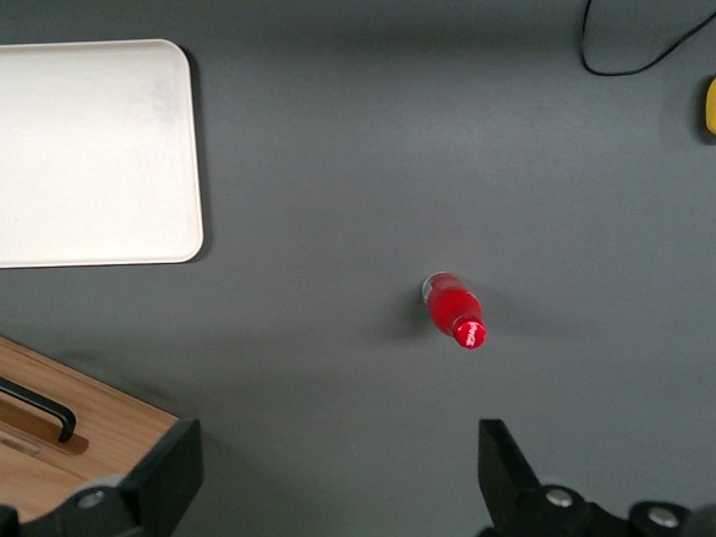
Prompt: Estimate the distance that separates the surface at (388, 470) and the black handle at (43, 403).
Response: Approximately 0.431 meters.

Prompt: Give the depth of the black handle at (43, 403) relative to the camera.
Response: The depth is 0.514 meters.

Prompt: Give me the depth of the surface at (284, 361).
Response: The depth is 0.630 meters.

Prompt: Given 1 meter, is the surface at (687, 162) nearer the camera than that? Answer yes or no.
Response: yes

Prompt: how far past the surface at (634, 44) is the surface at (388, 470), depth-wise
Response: My estimate is 0.097 meters.

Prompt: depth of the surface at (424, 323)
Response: It's 0.617 meters away.

